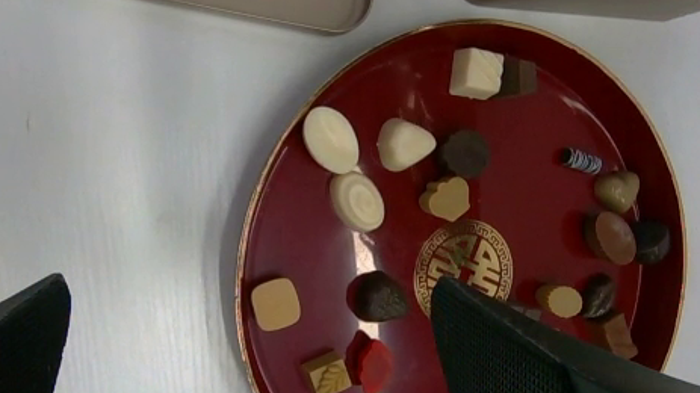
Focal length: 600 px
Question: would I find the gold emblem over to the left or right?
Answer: right

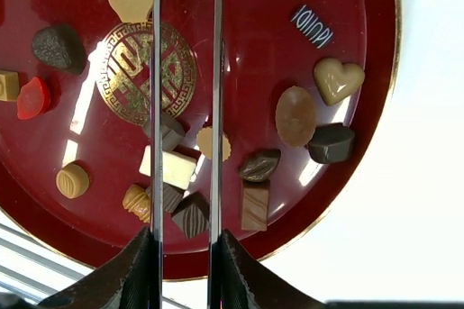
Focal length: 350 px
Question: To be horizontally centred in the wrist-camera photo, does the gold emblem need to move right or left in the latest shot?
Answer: right

